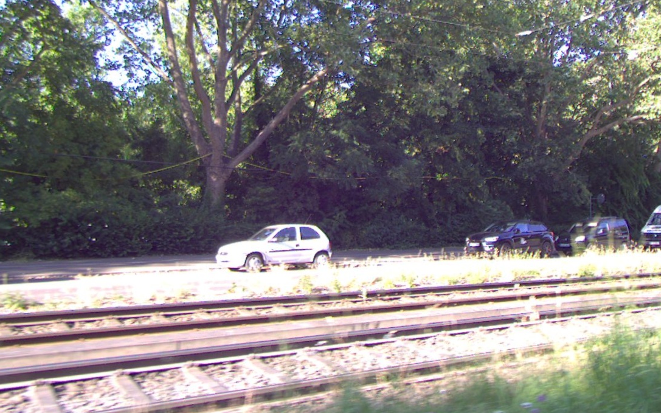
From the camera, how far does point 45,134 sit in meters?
18.8

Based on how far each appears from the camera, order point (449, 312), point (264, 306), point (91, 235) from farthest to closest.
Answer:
point (91, 235), point (264, 306), point (449, 312)

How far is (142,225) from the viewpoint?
2150 centimetres

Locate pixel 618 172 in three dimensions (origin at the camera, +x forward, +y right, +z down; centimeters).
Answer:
(4075, 1921, -218)

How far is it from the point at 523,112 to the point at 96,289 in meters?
33.4

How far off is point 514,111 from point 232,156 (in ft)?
57.8

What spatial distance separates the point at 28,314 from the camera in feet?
25.5

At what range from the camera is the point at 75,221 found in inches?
796

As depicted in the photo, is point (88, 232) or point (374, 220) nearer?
point (88, 232)

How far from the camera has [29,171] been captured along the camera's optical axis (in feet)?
69.0

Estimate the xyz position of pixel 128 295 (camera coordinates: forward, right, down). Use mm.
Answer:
(9487, -3240, 1377)

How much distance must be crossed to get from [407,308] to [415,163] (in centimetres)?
1983

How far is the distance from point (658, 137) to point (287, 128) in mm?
30596

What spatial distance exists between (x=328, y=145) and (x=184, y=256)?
9658 millimetres

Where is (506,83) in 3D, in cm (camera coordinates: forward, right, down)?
(3483, 1010, -679)

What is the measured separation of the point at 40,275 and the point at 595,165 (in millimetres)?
33473

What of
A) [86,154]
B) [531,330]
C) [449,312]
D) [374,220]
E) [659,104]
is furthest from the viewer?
[659,104]

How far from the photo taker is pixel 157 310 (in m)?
8.62

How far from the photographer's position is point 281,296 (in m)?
9.86

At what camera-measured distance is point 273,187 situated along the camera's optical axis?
85.7 feet

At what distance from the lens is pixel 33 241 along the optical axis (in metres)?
19.3

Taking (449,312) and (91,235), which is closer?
(449,312)
